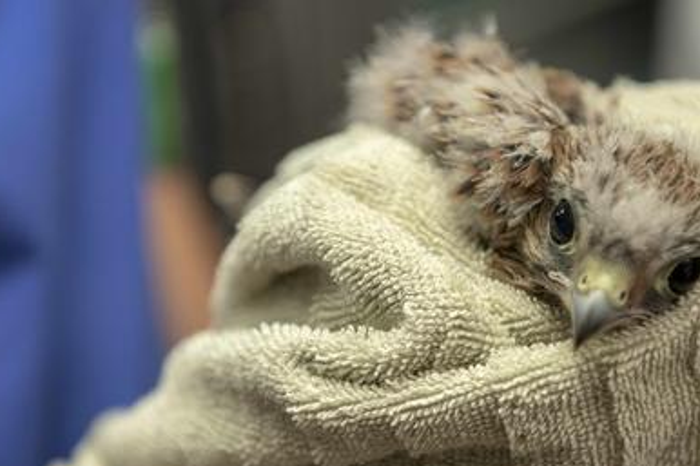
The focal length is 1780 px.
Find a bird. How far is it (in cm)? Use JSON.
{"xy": [550, 176], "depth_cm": 40.0}
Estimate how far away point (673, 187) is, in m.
0.39
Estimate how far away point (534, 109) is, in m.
0.41
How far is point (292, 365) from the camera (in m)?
0.41
